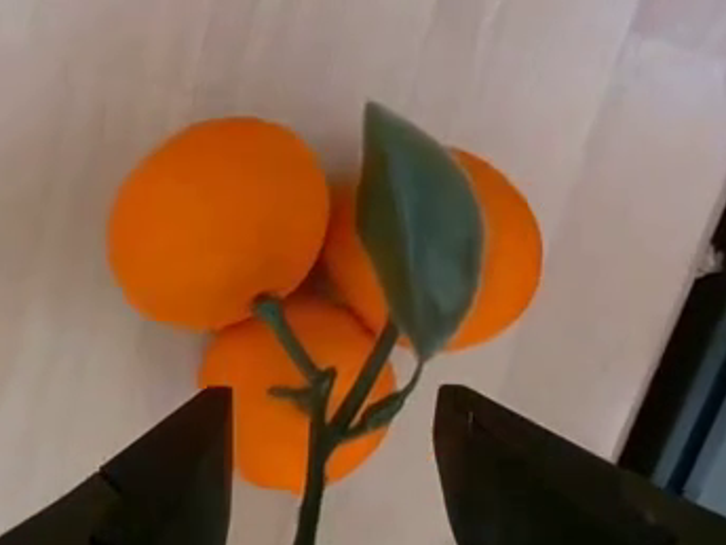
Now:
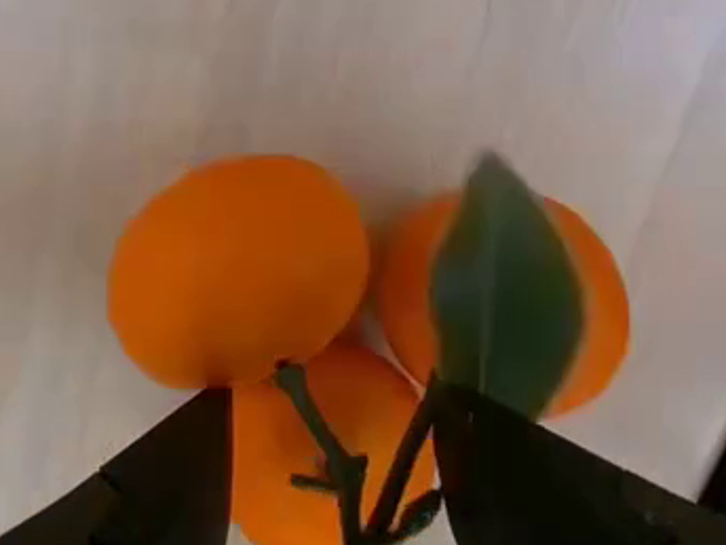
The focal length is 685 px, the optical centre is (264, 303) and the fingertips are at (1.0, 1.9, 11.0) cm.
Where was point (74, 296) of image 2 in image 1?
[68, 288]
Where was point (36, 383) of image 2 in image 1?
[31, 368]
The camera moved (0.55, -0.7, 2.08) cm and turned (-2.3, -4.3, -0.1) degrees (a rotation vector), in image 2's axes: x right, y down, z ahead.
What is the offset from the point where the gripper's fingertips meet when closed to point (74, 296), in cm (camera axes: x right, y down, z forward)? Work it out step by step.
Same point in image 1: (68, 288)
Lens distortion: small
Corrected for the turn = (68, 288) rotated by (2.3, 4.3, 0.1) degrees = (122, 261)
Disparity in x = 122 - 74 = 48 px
Pixels from centre = 122 - 264 = -142 px
Depth = (focal length · move right - pixels from centre · move ahead) / disparity = (685 · 0.55 - (-142) · 2.08) / 48 = (376.75 - (-295.36)) / 48 = 672.11 / 48 = 14.0 cm
Right of the camera = (x - centre x) · depth / focal length = (74 - 264) · 14.0 / 685 = -3.9 cm
Down from the camera = (y - centre y) · depth / focal length = (296 - 303) · 14.0 / 685 = -0.1 cm
From the fingertips = (right, down, depth) - fingertips = (-3.9, -0.1, 14.0) - (1.0, 1.9, 11.0) = (-4.9, -2.0, 3.0) cm
Is that point where the fingertips would close? no
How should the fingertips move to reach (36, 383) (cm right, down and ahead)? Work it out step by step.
Same point in image 1: (31, 368)
Lens distortion: small
Corrected for the turn = (31, 368) rotated by (2.3, 4.3, 0.1) degrees = (88, 339)
Disparity in x = 88 - 36 = 52 px
Pixels from centre = 88 - 264 = -176 px
Depth = (focal length · move right - pixels from centre · move ahead) / disparity = (685 · 0.55 - (-176) · 2.08) / 52 = (376.75 - (-366.08)) / 52 = 742.83 / 52 = 14.3 cm
Right of the camera = (x - centre x) · depth / focal length = (36 - 264) · 14.3 / 685 = -4.8 cm
Down from the camera = (y - centre y) · depth / focal length = (383 - 303) · 14.3 / 685 = 1.7 cm
From the fingertips = (right, down, depth) - fingertips = (-4.8, 1.7, 14.3) - (1.0, 1.9, 11.0) = (-5.8, -0.2, 3.3) cm
Is that point where the fingertips would close? no
